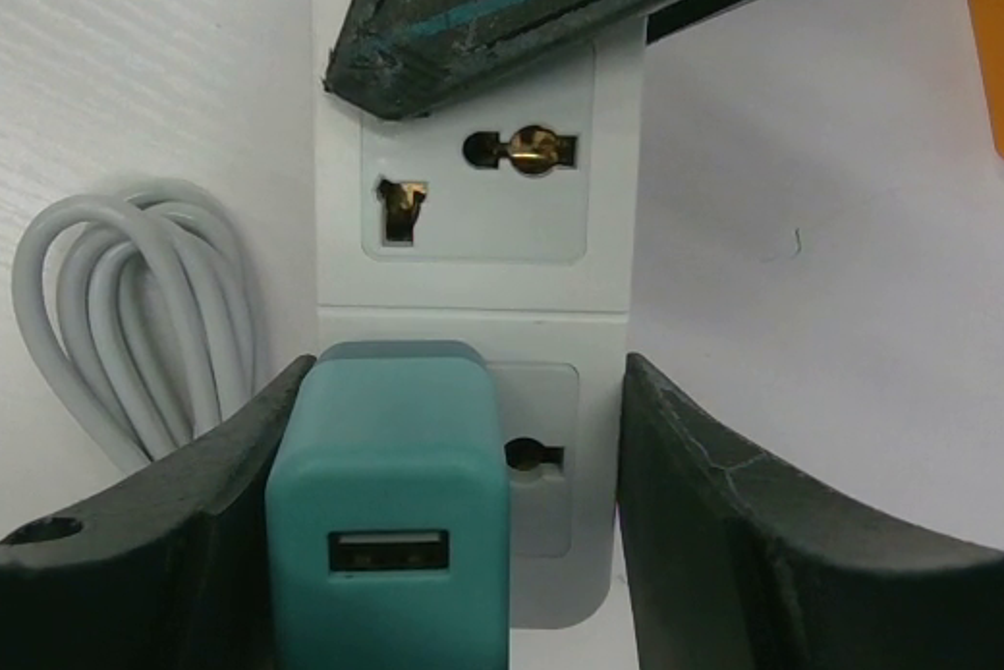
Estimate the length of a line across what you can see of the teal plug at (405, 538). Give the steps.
Physical size ≈ 2.6 cm
Endpoints: (269, 538), (508, 538)
Size in pixels = 508 - 269 = 239 px
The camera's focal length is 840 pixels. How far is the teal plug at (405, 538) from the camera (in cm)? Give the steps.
Distance from the camera = focal length * physical size / size in pixels = 840 * 2.6 / 239 = 9.1 cm
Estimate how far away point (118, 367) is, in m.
0.23
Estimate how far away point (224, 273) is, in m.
0.24
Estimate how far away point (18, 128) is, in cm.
21.8
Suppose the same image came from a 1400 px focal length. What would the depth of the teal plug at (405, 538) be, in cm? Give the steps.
Distance from the camera = focal length * physical size / size in pixels = 1400 * 2.6 / 239 = 15.2 cm
